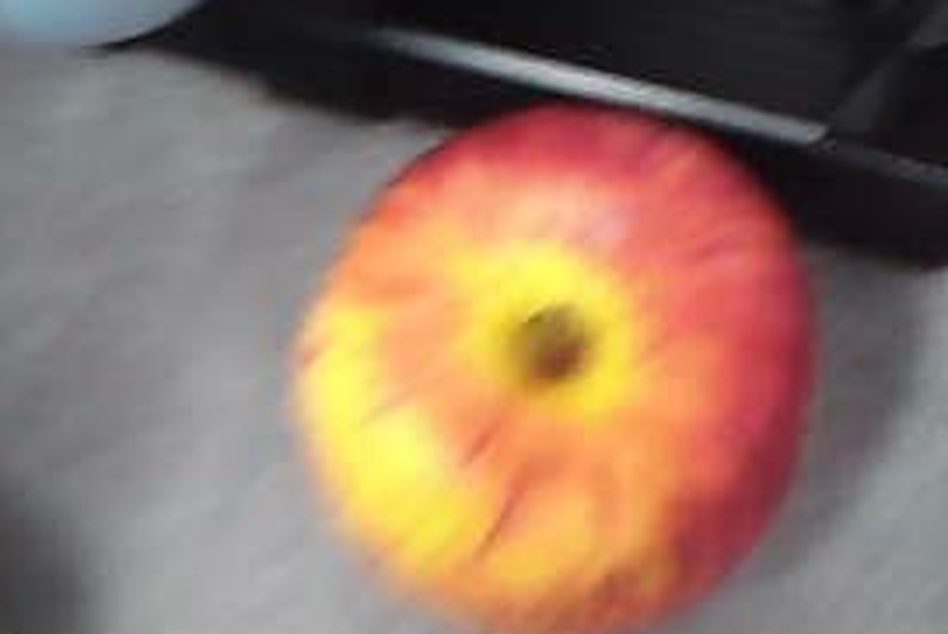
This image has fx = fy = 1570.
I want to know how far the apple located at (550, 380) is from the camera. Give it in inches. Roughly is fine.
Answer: 8 inches
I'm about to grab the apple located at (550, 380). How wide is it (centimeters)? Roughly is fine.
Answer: 7 centimeters
